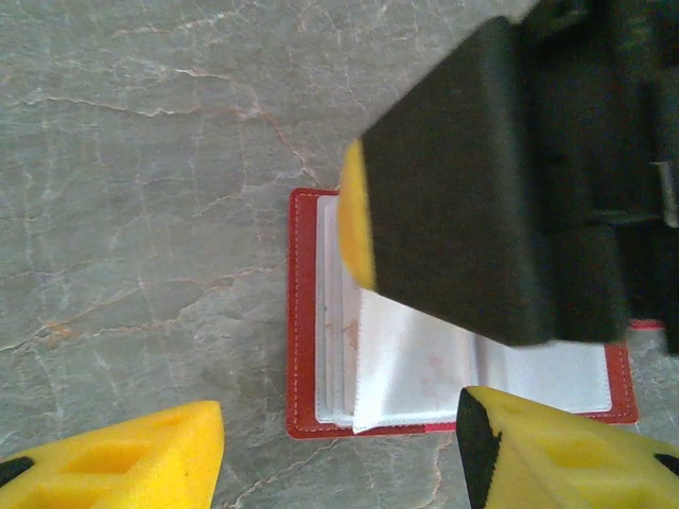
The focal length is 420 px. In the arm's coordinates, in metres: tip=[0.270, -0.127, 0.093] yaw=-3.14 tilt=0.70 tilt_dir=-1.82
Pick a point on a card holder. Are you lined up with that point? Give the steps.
Card holder: at (319, 420)
Where the gripper would land, going straight down: (301, 383)
Gap right in the picture: about 0.007 m
Gap up in the picture: about -0.014 m
Picture right, in the arm's axes = (cos(yaw), sin(yaw)) = (cos(-3.14), sin(-3.14)) = (-1.000, -0.002)
Picture up, in the arm's axes = (-sin(yaw), cos(yaw)) = (0.002, -1.000)
Move = gap right * picture right + gap up * picture up = 0.007 * (-1.000, -0.002) + (-0.014) * (0.002, -1.000) = (-0.007, 0.014) m
New position = tip + move = (0.270, -0.127) + (-0.007, 0.014) = (0.263, -0.113) m
Distance to move = sqrt((-0.007)^2 + 0.014^2) = 0.016 m
Lined up (within 0.02 m)? 0.016 < 0.02, so yes
